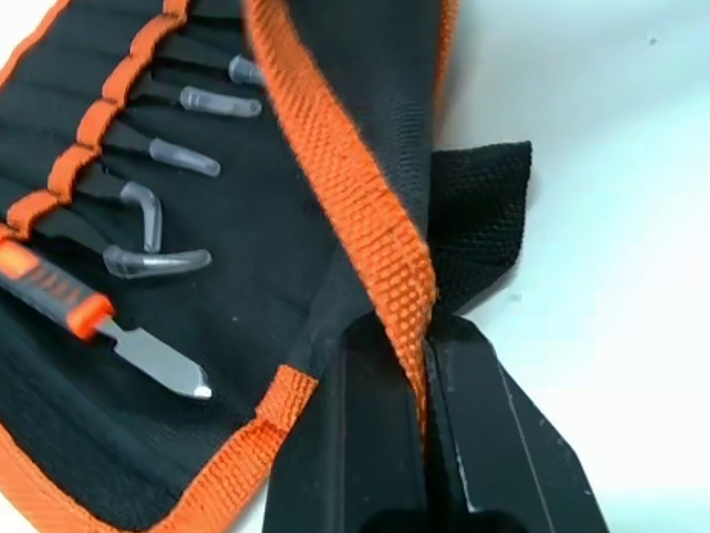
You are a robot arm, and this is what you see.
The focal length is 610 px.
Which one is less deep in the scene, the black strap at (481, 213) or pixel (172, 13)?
the black strap at (481, 213)
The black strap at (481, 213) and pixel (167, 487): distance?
0.072 m
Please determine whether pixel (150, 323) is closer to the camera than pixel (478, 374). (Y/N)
N
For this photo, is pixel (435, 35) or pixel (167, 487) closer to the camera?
pixel (167, 487)
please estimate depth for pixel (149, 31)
0.175 m
